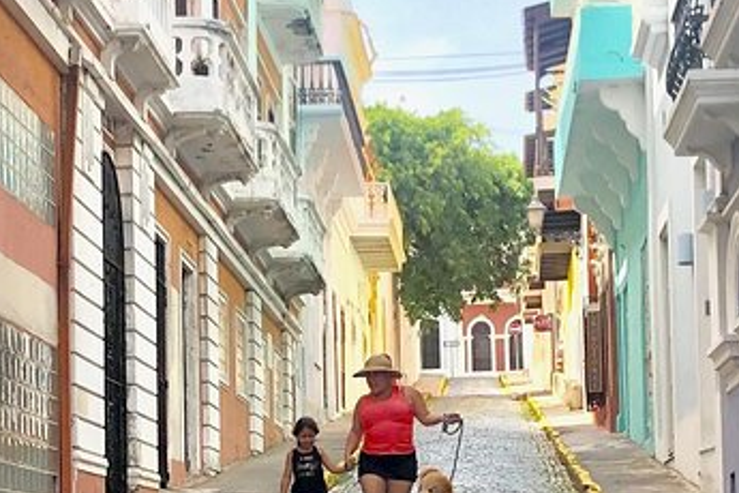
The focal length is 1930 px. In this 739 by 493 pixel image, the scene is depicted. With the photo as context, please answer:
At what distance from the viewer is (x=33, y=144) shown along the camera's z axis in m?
14.2

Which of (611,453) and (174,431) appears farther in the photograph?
(611,453)

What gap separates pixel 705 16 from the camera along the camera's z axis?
14.3 meters

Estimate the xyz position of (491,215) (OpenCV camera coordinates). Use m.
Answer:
(3.27, -0.83, 51.84)

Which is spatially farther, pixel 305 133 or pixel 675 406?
pixel 305 133

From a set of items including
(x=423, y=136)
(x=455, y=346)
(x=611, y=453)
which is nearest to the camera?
(x=611, y=453)

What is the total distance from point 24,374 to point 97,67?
10.4 ft

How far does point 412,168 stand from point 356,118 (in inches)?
659

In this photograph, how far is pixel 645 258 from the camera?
2450 centimetres

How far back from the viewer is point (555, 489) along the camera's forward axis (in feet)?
66.3

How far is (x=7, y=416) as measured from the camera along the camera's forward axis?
1315 centimetres

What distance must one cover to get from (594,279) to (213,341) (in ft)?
47.4

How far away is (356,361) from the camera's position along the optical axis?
46.6 metres

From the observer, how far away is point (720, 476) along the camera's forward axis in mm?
16701

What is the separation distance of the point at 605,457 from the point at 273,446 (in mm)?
6409

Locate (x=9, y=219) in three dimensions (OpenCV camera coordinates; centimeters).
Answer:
(-249, -19, 1333)

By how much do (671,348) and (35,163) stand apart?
9367mm

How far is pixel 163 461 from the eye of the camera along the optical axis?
65.2 feet

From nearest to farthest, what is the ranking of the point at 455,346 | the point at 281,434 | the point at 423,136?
the point at 281,434, the point at 423,136, the point at 455,346

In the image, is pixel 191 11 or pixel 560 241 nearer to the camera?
pixel 191 11

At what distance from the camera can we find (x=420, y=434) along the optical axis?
99.6 ft

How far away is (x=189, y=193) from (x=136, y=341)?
141 inches

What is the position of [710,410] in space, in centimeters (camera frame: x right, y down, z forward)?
(322, 155, 1826)
